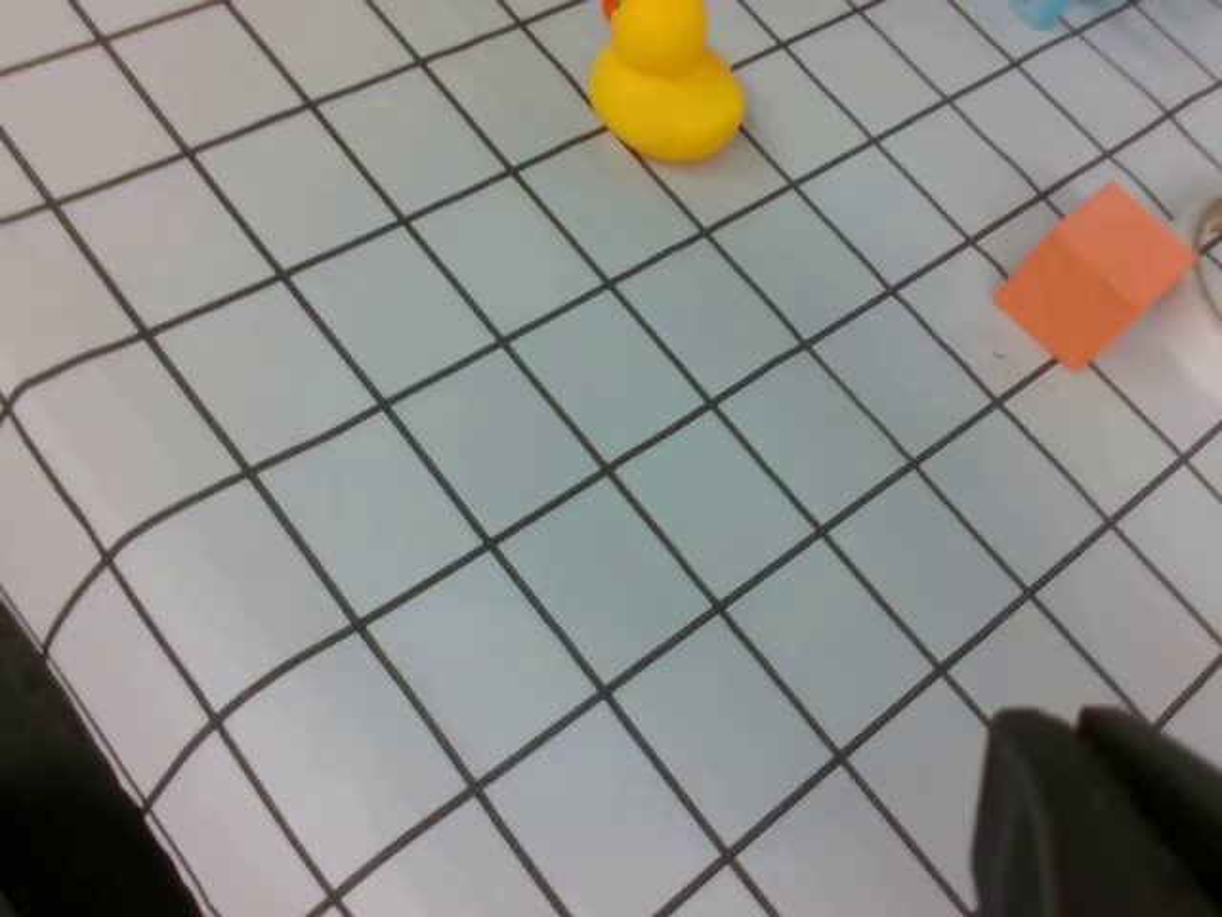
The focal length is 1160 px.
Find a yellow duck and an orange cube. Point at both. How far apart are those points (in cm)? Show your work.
Yellow duck: pixel (663, 79), depth ≈ 35.5 cm
Orange cube: pixel (1114, 270), depth ≈ 34.7 cm
Offset across the image ≈ 14.6 cm
Depth offset = 35.5 - 34.7 = 0.8 cm
Total distance = sqrt(offset across the image^2 + depth offset^2) = sqrt(14.6^2 + 0.8^2) = 14.6 cm
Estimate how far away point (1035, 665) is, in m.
0.322
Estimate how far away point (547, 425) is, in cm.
31.8
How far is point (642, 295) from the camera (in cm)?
34.6
